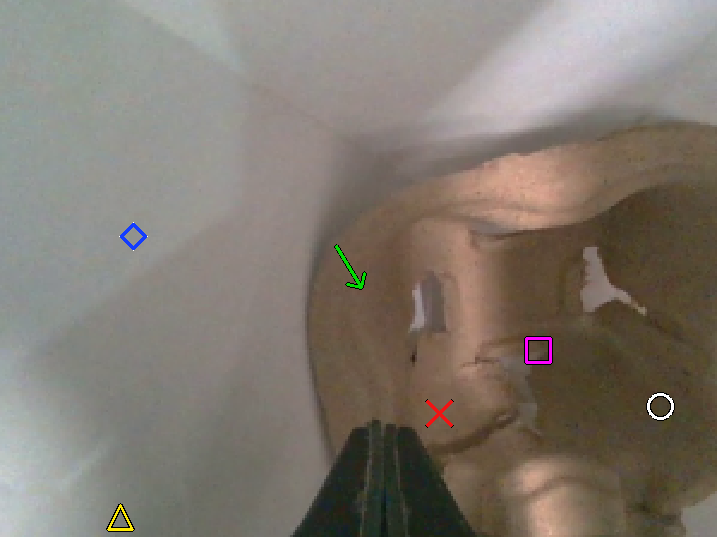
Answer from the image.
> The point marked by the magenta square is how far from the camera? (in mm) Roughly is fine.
About 192 millimeters
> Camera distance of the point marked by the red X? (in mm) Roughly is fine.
About 179 millimeters
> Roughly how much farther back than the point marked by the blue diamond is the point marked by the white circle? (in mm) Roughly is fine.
About 38 millimeters
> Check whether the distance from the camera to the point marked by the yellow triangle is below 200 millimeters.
Yes
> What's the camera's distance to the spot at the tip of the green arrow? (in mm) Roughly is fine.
About 152 millimeters
